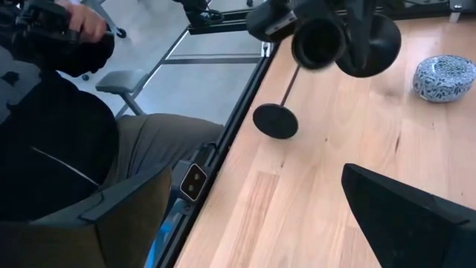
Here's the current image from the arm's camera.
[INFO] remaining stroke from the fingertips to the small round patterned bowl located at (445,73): 8.5 inches
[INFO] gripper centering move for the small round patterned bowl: 10.0 inches to the right / 0.7 inches up
